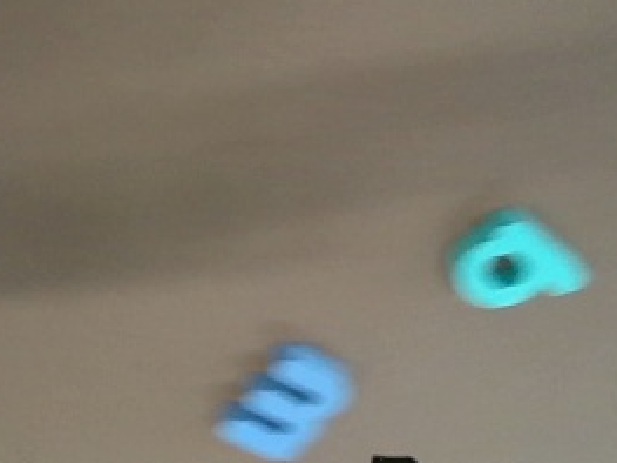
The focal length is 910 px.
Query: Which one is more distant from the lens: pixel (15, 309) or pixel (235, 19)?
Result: pixel (15, 309)
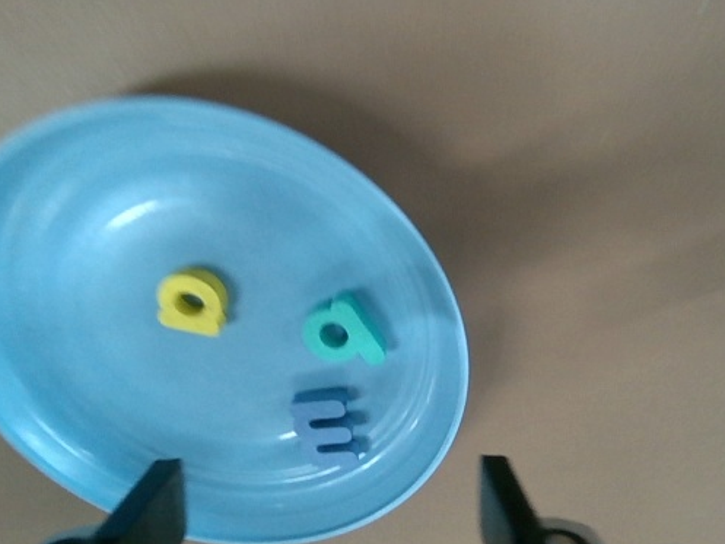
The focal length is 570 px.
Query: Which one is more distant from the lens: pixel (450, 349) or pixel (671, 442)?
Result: pixel (671, 442)
